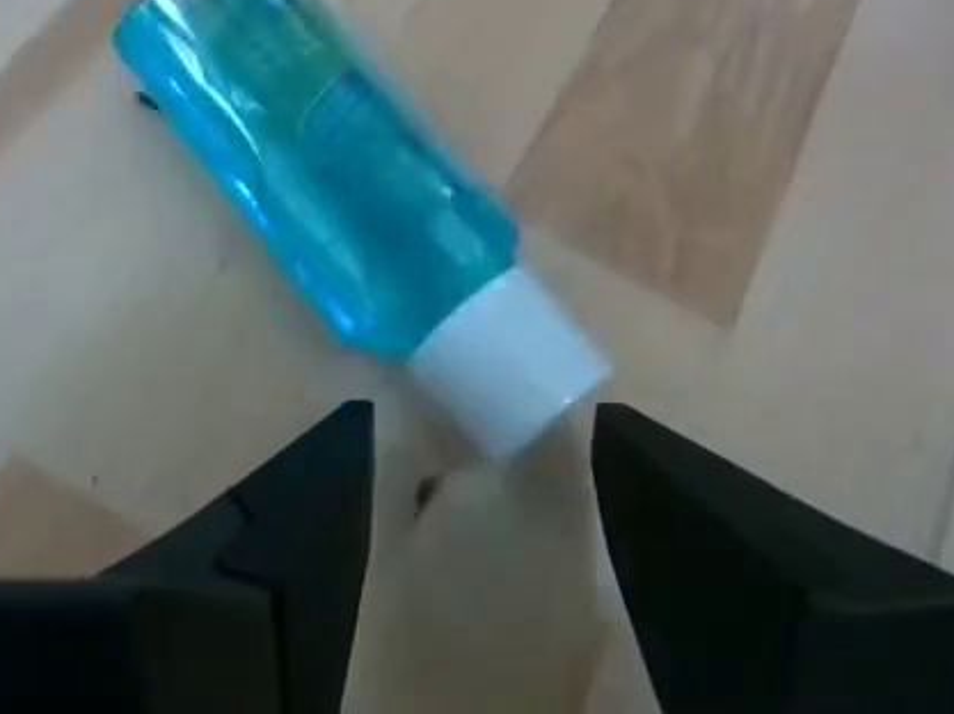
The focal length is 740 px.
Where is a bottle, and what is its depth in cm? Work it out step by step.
Pixel: (392, 236)
Edges: (282, 264), (432, 136)
Apparent span = sqrt((432 - 282)**2 + (264 - 136)**2) = 197 px
True span ~ 3.0 cm
Depth = focal length * true span / apparent span = 740 * 3.0 / 197 = 11.3 cm
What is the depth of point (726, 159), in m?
0.138
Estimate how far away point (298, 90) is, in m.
0.109
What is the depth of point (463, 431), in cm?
11.3
